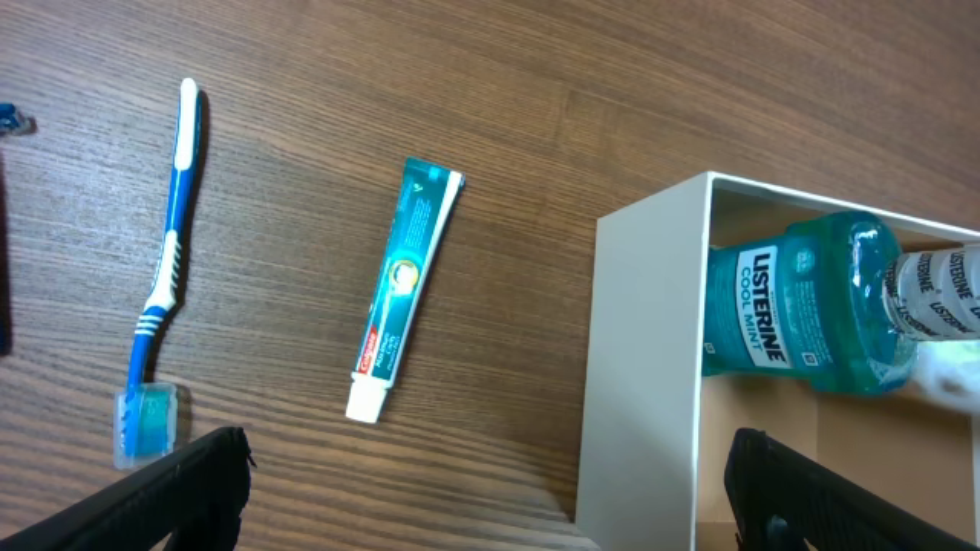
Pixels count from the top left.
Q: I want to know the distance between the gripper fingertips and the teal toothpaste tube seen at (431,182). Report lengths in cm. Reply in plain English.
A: The straight-line distance between the gripper tips and the teal toothpaste tube is 20.3 cm.
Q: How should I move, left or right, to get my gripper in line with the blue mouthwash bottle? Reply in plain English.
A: The side of the gripper that the blue mouthwash bottle is on is the right.
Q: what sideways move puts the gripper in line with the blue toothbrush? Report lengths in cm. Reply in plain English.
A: The left/right displacement of the blue toothbrush relative to the tool tip is 15.5 cm to the left.
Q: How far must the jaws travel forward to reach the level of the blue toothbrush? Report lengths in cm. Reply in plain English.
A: The axial distance from the jaws to the blue toothbrush is 10.5 cm.
